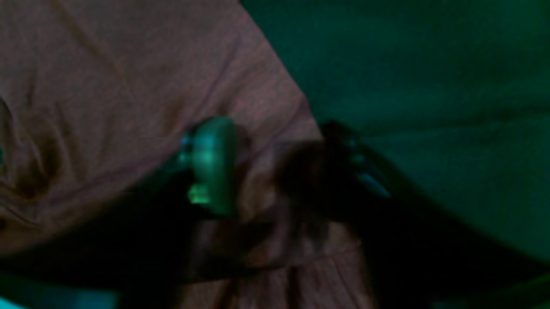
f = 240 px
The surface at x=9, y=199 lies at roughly 12.2 cm from the camera.
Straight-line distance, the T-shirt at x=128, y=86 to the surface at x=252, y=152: 7.5 cm.
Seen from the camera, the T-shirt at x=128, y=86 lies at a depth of 12.4 cm.
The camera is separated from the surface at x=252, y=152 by 12.1 cm.
